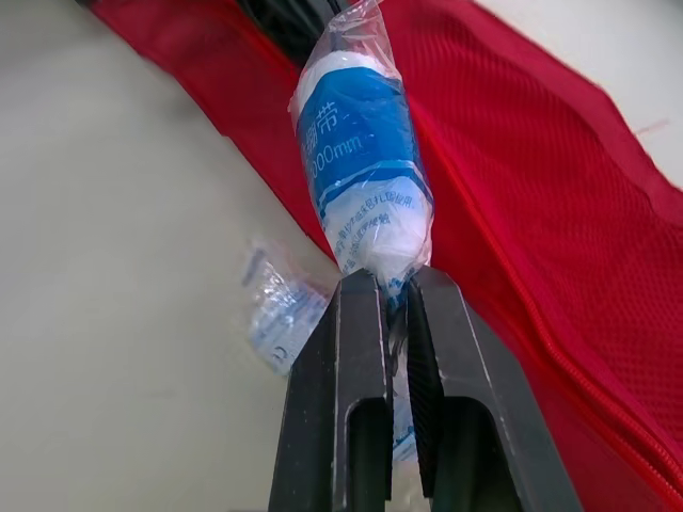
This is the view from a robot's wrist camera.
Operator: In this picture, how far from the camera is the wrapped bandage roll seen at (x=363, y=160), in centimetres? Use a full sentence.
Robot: The estimated depth of the wrapped bandage roll seen at (x=363, y=160) from the camera is 10.6 cm.
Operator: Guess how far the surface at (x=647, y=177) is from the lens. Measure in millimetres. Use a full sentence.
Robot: The surface at (x=647, y=177) is at a depth of 213 mm.
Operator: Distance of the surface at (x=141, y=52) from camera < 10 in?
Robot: yes
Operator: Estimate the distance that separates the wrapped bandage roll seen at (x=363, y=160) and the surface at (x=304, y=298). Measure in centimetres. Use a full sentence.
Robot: The distance separating the wrapped bandage roll seen at (x=363, y=160) and the surface at (x=304, y=298) is roughly 7.0 cm.
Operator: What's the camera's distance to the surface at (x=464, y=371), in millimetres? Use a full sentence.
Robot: The surface at (x=464, y=371) lies at roughly 62 mm from the camera.
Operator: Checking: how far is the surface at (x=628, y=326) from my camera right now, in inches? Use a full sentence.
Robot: In this image, the depth of the surface at (x=628, y=326) is roughly 6.8 in.
